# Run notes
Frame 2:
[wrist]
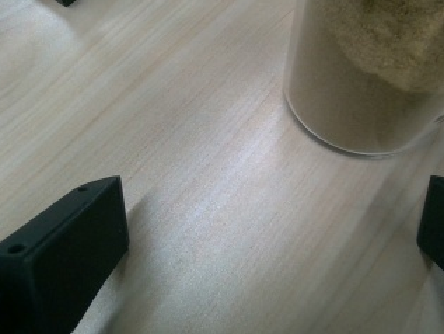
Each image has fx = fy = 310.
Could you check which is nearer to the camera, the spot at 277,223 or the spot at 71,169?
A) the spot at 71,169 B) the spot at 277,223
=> B) the spot at 277,223
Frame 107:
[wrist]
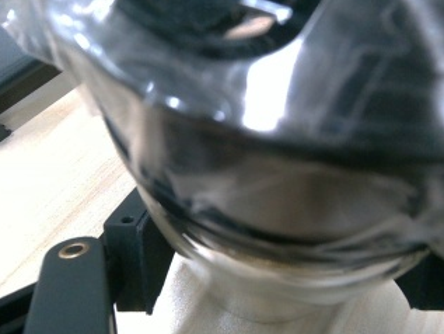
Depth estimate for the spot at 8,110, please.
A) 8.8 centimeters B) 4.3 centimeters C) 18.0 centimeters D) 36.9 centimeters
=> C) 18.0 centimeters
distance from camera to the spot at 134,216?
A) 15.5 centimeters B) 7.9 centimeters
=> B) 7.9 centimeters
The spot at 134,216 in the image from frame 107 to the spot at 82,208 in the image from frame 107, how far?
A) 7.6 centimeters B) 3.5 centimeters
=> A) 7.6 centimeters
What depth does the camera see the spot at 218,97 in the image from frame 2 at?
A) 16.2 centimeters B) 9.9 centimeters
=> A) 16.2 centimeters
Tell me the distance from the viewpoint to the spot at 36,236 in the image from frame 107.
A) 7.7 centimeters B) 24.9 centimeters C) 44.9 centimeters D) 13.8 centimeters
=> D) 13.8 centimeters
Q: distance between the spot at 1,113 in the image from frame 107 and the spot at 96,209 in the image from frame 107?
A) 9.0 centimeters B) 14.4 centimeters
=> A) 9.0 centimeters
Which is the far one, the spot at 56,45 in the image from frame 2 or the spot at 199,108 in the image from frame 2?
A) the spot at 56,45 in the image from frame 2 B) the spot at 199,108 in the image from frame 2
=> A) the spot at 56,45 in the image from frame 2
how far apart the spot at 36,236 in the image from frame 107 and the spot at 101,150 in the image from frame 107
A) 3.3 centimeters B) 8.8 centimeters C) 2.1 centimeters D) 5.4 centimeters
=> D) 5.4 centimeters
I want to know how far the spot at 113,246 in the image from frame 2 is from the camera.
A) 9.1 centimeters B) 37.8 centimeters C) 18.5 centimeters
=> A) 9.1 centimeters
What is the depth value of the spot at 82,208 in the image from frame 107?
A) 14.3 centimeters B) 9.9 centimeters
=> A) 14.3 centimeters
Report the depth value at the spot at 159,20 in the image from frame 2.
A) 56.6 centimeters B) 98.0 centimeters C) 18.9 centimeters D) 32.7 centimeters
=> C) 18.9 centimeters
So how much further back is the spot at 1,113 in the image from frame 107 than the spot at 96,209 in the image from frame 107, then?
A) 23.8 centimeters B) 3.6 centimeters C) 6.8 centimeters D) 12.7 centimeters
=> B) 3.6 centimeters
